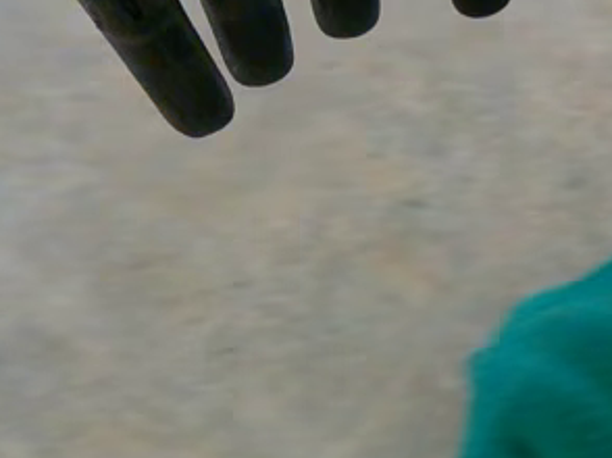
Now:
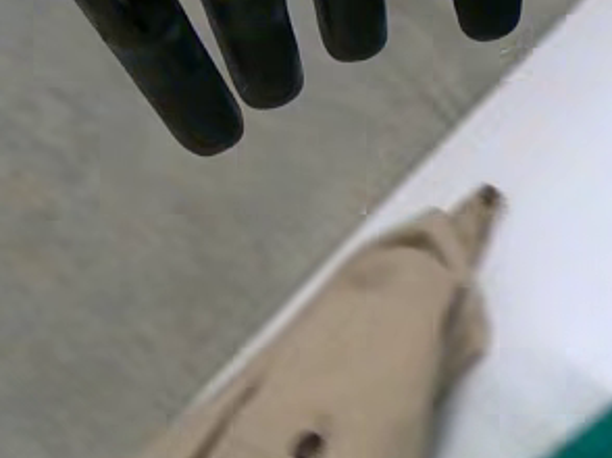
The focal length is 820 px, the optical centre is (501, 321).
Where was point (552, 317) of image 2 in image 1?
out of view
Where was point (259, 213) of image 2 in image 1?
out of view
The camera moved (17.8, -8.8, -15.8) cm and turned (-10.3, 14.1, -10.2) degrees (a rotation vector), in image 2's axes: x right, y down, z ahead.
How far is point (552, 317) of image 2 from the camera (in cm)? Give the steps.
Same point in image 1: out of view, so can't triangulate
Estimated depth ≈ 39.4 cm
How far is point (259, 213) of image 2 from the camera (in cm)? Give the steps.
Same point in image 1: out of view, so can't triangulate
Estimated depth ≈ 63.6 cm
